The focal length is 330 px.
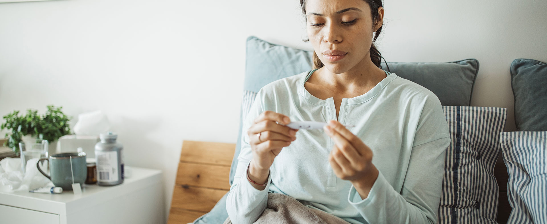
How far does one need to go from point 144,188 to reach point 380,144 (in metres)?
1.13

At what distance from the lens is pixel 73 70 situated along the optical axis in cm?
183

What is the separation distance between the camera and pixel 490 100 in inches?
47.3

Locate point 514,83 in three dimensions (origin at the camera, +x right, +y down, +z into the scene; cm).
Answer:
(83, -10, 113)

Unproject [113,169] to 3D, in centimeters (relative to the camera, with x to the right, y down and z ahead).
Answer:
(-64, 23, 133)

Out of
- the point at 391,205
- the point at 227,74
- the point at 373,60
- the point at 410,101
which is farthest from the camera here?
the point at 227,74

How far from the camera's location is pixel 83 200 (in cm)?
121

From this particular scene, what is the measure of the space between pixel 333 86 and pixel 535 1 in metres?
0.80

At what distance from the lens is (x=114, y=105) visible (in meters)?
1.75

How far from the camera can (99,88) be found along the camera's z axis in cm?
178

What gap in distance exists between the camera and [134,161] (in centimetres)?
174

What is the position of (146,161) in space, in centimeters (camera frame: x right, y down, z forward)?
(-66, 26, 171)

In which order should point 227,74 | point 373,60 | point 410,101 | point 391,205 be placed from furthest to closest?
point 227,74
point 373,60
point 410,101
point 391,205

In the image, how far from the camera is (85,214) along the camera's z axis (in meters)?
1.23

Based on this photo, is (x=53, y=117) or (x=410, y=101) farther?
(x=53, y=117)

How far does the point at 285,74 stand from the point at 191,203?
735 millimetres

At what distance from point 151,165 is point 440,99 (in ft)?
4.50

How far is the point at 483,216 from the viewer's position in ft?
3.27

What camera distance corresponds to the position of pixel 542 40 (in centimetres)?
114

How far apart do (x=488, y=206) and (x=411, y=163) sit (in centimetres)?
40

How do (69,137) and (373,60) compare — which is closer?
(373,60)

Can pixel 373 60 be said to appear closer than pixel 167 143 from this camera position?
Yes

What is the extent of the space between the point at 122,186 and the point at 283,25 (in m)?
0.96
